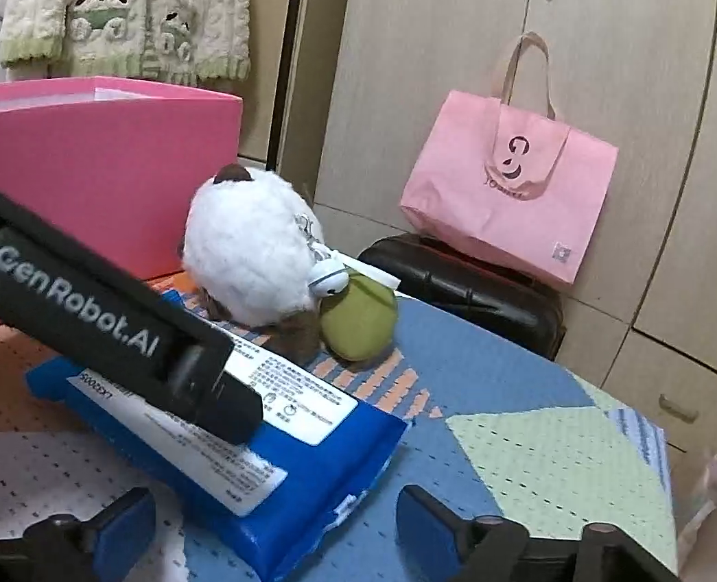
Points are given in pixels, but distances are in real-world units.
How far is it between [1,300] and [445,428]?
0.616 feet

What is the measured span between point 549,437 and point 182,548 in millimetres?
181

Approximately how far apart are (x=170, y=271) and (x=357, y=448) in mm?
185

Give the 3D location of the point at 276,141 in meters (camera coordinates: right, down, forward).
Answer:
(-0.130, -0.255, 0.831)

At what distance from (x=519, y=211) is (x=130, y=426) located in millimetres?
731

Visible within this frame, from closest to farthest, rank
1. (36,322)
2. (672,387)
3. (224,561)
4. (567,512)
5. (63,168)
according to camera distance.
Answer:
(36,322) → (224,561) → (567,512) → (63,168) → (672,387)

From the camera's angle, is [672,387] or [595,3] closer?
[595,3]

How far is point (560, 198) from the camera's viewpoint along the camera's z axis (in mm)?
756

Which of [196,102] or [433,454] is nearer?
[433,454]

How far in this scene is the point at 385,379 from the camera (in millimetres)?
242

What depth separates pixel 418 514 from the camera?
4.89 inches

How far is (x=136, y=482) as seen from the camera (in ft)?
0.491

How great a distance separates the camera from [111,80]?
0.360 meters

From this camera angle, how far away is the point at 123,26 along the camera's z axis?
823mm

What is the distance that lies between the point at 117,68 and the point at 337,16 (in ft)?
1.503

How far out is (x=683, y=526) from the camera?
2.467ft

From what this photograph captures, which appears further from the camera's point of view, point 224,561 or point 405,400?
point 405,400

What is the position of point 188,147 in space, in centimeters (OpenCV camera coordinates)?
(-9.1, -8.3, 26.6)

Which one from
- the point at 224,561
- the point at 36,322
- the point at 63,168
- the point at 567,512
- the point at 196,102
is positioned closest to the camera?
the point at 36,322

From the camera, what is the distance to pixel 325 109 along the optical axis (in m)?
1.054

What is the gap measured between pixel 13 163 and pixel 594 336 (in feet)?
3.127

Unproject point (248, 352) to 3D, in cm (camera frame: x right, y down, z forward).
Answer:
(-4.3, 2.4, 19.6)

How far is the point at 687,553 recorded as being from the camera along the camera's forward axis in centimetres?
75.3
